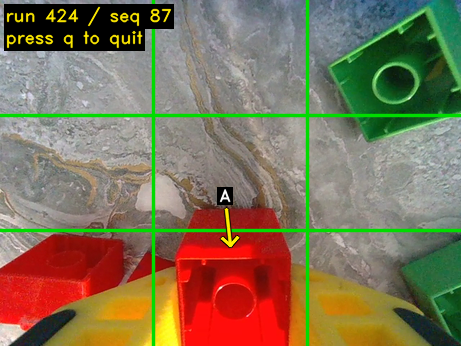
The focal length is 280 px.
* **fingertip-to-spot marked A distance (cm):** 1.7
